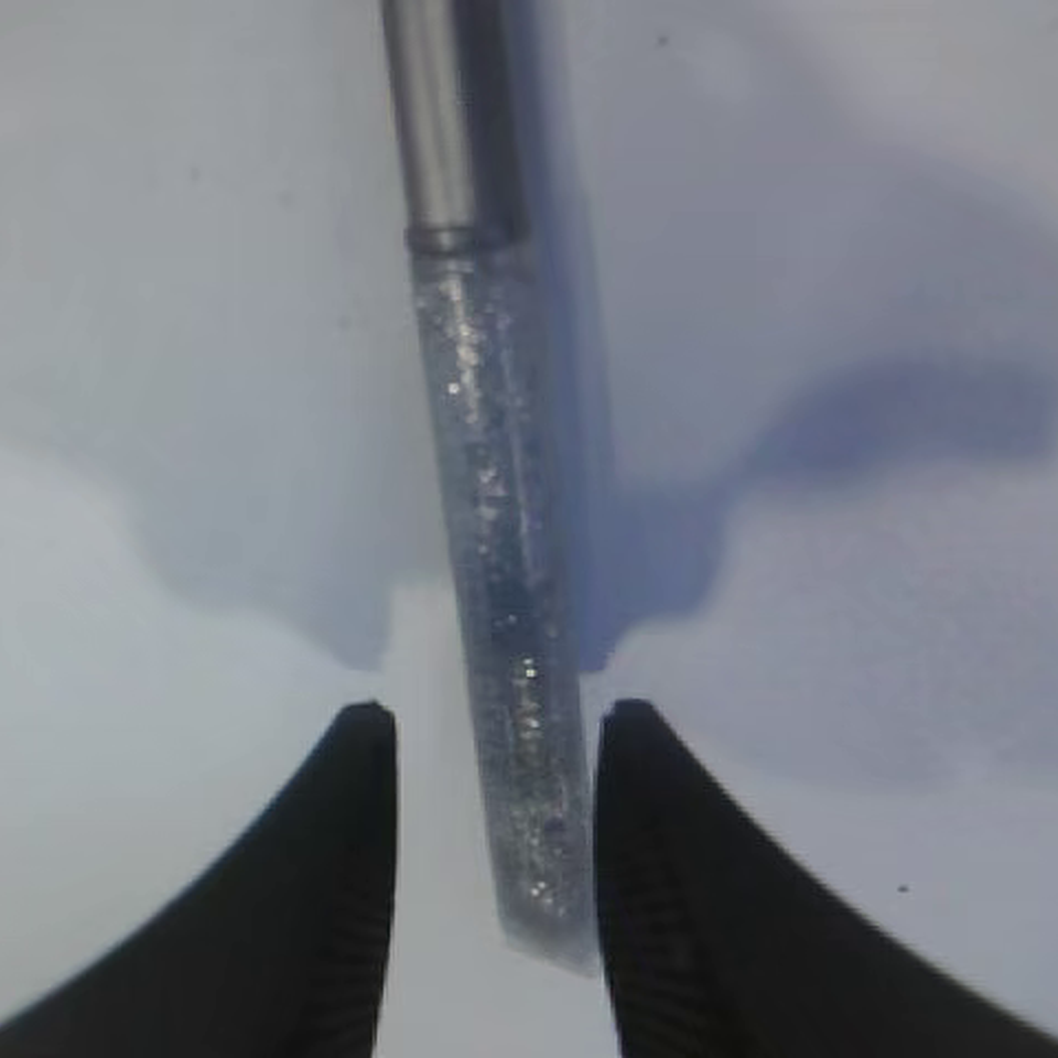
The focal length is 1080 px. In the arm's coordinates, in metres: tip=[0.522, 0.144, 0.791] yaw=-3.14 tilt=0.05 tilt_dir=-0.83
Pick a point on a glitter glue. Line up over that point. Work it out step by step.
Glitter glue: at (508, 664)
Spot straight below the gripper: (498, 712)
Gap right in the picture ~ 0.001 m
Gap up in the picture ~ 0.007 m
Picture right, in the arm's axes = (cos(yaw), sin(yaw)) = (cos(-3.14), sin(-3.14)) = (-1.000, -0.002)
Picture up, in the arm's axes = (-sin(yaw), cos(yaw)) = (0.002, -1.000)
Move = gap right * picture right + gap up * picture up = 0.001 * (-1.000, -0.002) + 0.007 * (0.002, -1.000) = (-0.001, -0.007) m
New position = tip + move = (0.522, 0.144) + (-0.001, -0.007) = (0.521, 0.137) m
Length of the move = sqrt((-0.001)**2 + (-0.007)**2) = 0.007 m
Lined up before the move (within 0.02 m)? 0.007 < 0.02, so yes
